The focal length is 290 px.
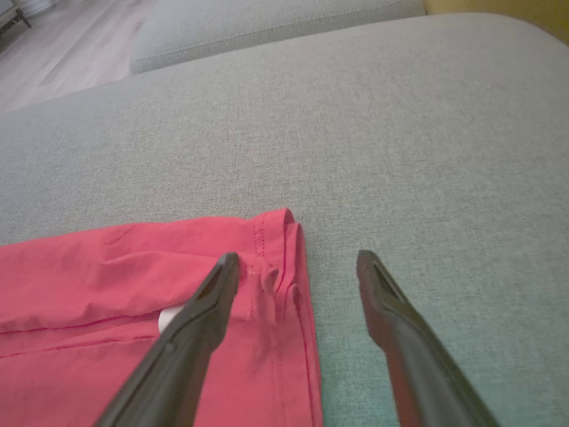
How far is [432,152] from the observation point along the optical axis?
209mm

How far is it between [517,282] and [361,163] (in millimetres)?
119

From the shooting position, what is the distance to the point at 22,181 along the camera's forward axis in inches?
10.85

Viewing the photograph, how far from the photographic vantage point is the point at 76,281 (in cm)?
18.7

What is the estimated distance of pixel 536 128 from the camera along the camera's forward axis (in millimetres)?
211

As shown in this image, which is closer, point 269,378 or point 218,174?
point 269,378

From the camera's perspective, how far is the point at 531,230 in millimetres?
164

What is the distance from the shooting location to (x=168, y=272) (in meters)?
0.171

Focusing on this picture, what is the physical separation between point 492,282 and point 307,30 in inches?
19.36

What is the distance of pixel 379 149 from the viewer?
0.715ft

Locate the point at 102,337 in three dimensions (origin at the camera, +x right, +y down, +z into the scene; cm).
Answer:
(-10.4, 7.1, 16.3)

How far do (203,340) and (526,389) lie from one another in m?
0.152

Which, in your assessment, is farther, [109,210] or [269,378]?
[109,210]

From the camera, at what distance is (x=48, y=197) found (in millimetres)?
252

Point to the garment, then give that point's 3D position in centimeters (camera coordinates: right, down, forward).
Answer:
[61, 296], at (-14.2, 5.3, 18.3)

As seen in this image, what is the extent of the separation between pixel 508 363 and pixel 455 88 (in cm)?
21.9

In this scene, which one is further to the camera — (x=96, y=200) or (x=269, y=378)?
(x=96, y=200)

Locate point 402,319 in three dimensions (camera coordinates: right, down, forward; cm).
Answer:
(3.1, 2.8, 7.3)
